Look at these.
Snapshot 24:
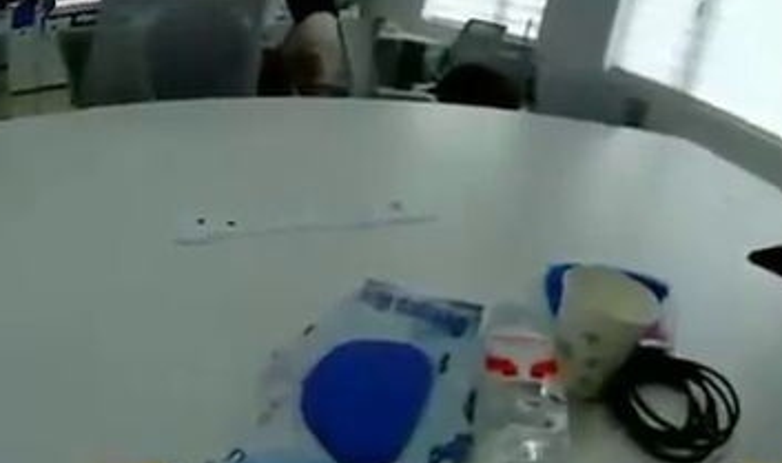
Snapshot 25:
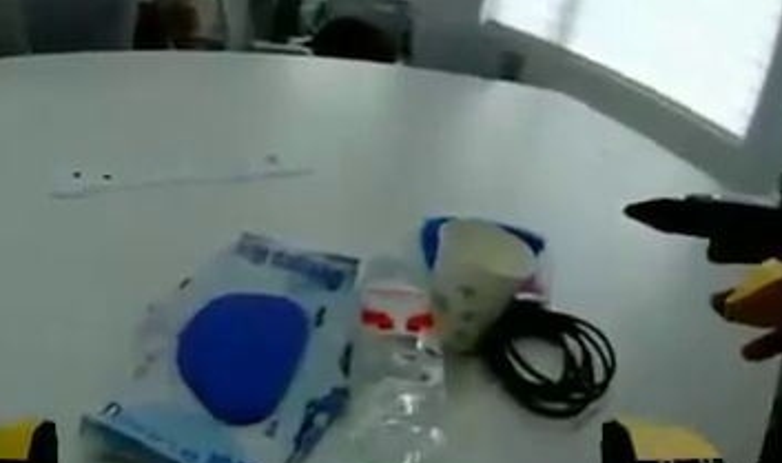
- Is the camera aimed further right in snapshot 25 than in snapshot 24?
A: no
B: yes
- B
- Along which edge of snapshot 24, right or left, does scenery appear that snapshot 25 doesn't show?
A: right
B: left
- B
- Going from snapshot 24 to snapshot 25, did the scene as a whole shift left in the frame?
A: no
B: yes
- B
